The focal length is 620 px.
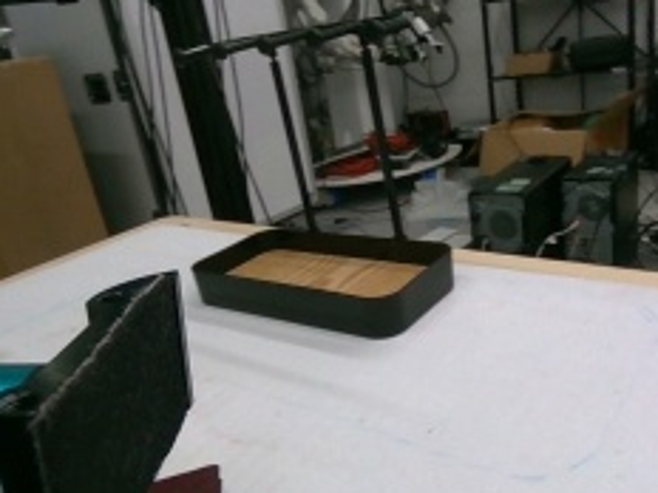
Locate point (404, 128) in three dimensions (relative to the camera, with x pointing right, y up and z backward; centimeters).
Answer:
(40.3, 61.8, -327.3)

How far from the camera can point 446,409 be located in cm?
31.2

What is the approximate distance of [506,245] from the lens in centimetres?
163.9

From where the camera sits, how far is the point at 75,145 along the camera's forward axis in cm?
198.2

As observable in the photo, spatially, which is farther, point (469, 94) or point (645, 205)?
point (469, 94)

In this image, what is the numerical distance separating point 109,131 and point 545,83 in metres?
2.161

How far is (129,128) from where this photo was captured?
2232mm

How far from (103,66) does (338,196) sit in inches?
49.40

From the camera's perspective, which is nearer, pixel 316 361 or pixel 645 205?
pixel 316 361

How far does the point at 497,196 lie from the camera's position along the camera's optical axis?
5.306ft

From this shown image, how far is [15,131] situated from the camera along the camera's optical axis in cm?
185.4

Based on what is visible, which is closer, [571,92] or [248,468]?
[248,468]

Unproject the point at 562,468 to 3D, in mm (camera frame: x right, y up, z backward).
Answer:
(101, -96, -255)

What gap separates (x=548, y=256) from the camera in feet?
5.588

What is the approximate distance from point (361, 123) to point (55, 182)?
162.1 cm

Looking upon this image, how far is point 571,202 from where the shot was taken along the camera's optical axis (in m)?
1.714

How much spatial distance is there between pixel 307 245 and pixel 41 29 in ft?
7.200

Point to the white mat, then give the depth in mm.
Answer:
(509,420), 294 mm
